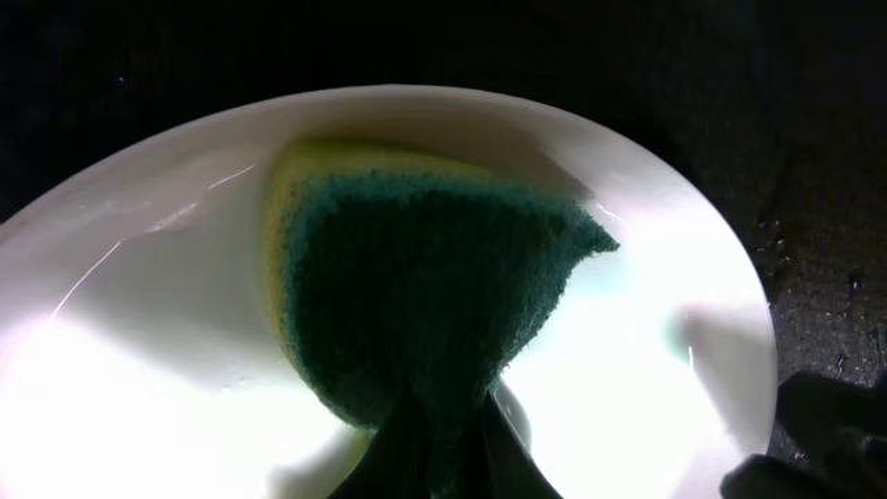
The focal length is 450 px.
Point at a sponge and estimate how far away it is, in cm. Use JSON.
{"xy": [423, 251], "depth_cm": 9.2}
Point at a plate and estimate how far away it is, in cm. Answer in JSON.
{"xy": [161, 408], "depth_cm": 11.0}
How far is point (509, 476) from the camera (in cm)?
5.8
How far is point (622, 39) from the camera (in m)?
0.092
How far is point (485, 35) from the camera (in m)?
0.087
